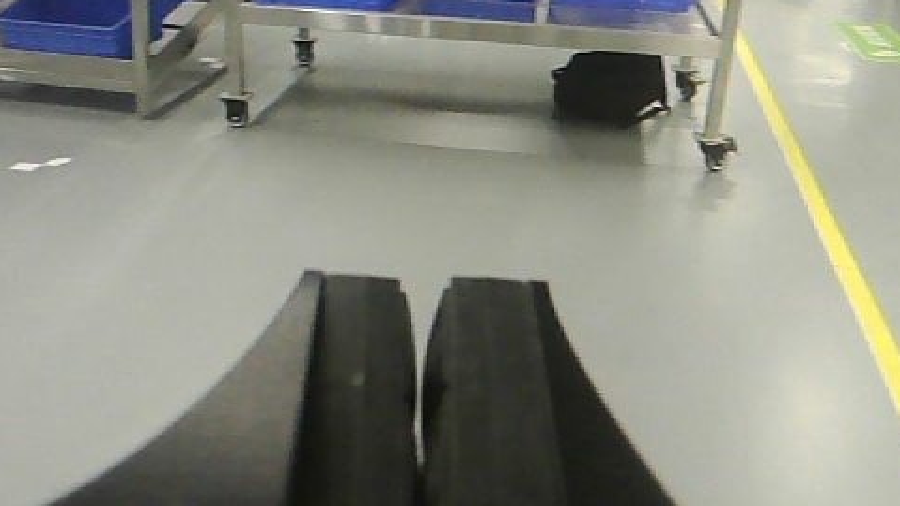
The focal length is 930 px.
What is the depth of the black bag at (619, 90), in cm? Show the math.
Real size ≈ 34.7 cm
Opposite edges: (553, 90), (666, 90)
Apparent size = 666 - 553 = 113 px
Distance from the camera = focal length · real size / apparent size = 930 · 34.7 / 113 = 285.6 cm
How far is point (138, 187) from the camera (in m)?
2.386
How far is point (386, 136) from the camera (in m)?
2.759
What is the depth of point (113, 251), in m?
2.075
